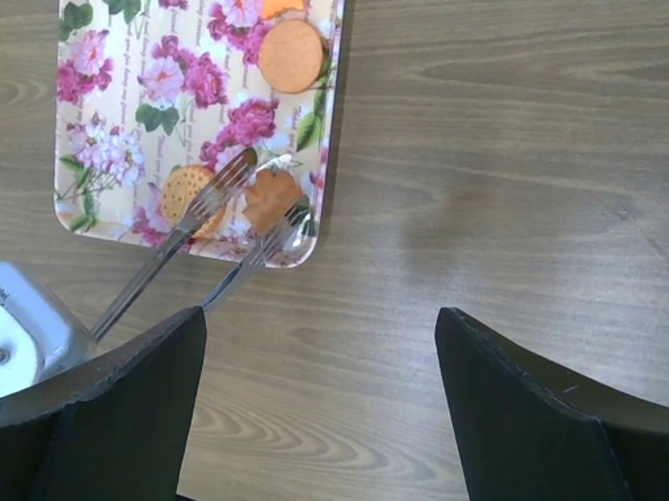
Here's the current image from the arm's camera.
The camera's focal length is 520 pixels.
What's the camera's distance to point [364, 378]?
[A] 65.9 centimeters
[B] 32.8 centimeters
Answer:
[B]
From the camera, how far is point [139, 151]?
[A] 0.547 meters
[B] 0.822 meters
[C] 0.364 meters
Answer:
[C]
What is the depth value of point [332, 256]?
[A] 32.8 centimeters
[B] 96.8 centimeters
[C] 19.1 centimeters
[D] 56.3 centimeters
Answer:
[A]
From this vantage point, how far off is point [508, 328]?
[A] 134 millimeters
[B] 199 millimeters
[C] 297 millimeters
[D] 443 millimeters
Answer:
[C]
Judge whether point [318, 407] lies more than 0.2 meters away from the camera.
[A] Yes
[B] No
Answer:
[A]
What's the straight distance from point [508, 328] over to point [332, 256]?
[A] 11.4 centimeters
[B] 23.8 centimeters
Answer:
[A]
